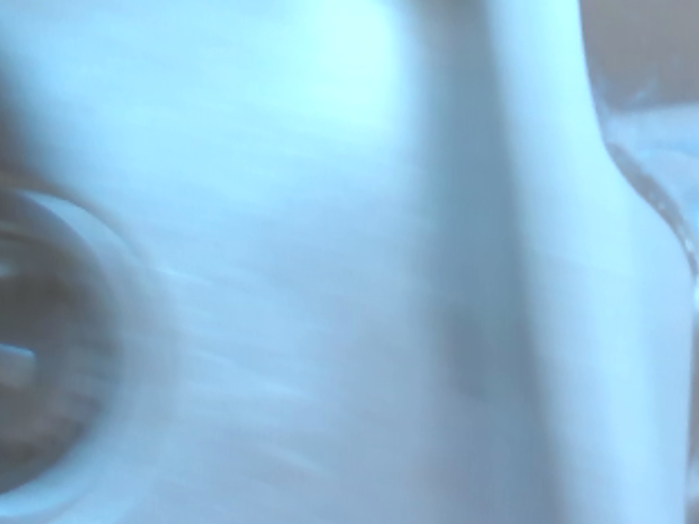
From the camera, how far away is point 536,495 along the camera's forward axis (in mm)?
402

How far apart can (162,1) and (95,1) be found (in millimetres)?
21

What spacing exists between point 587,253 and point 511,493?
75 millimetres

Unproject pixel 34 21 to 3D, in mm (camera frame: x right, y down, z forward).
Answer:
(-97, -75, 431)

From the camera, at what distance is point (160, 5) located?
42.7cm

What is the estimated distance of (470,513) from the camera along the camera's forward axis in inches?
15.98

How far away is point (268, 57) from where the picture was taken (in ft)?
1.39

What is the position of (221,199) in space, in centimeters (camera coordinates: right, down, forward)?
(-3.9, -1.9, 42.4)

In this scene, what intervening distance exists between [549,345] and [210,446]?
107mm

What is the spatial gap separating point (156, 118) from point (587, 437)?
164 millimetres

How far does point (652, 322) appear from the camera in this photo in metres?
0.39

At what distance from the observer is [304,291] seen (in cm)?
41.9

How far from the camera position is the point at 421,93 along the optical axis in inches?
16.36

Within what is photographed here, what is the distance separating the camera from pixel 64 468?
42.1 cm

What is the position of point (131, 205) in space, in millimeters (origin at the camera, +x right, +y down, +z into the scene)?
(-67, -17, 427)

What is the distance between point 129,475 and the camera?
42.1 cm

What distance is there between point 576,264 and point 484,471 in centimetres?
6.8

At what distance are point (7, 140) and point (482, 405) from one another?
16.6 cm
